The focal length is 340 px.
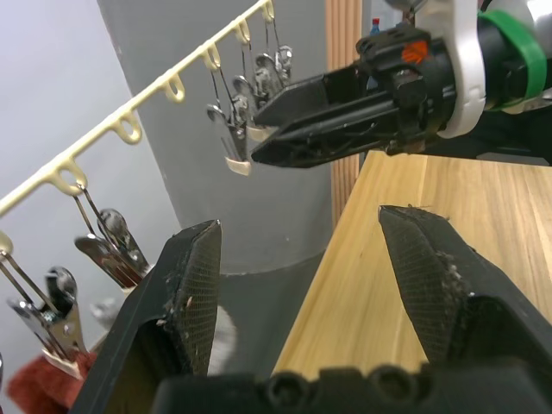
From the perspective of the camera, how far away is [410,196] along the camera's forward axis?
0.470 m

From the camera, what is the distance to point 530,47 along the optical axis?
152mm

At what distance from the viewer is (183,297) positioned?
2.66 inches

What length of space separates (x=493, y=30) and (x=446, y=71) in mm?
31

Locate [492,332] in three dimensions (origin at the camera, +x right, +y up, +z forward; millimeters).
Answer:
(40, -24, 63)

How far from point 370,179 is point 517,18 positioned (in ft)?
1.173

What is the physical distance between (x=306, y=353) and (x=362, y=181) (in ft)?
0.930

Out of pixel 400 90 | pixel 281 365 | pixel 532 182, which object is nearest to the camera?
pixel 400 90

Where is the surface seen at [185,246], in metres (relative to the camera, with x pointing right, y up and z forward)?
(-0.022, -0.010, 0.081)

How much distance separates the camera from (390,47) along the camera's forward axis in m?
0.158

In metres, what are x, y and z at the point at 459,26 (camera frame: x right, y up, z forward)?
(0.079, 0.078, 0.148)

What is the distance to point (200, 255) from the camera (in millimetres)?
82

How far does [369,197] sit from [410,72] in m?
0.335

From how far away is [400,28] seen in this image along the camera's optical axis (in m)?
0.175

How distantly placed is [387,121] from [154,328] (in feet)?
0.430

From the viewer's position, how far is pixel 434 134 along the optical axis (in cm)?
16.9

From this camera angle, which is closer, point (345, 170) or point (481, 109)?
point (481, 109)

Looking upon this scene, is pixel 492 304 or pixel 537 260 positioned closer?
pixel 492 304

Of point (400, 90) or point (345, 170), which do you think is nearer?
point (400, 90)

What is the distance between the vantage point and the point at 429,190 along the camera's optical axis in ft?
1.562

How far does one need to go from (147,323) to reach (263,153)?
11.1cm

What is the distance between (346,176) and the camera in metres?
0.527

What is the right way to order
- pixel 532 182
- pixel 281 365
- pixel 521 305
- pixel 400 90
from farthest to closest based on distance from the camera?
1. pixel 532 182
2. pixel 281 365
3. pixel 400 90
4. pixel 521 305
